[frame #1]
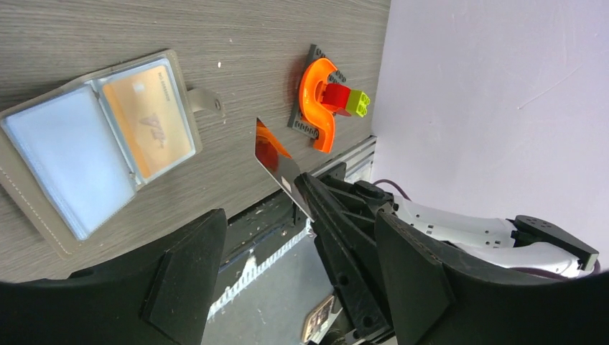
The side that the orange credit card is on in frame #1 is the left.
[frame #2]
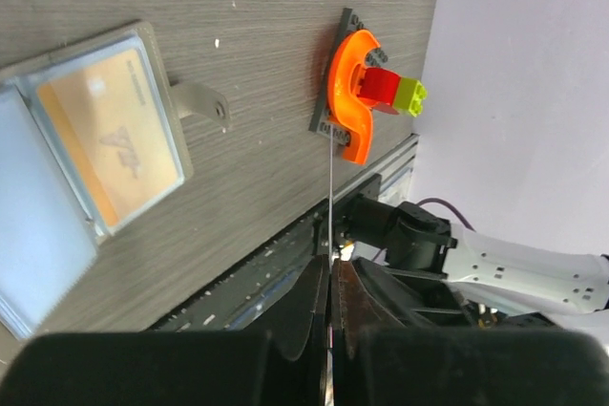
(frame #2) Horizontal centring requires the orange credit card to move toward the right.
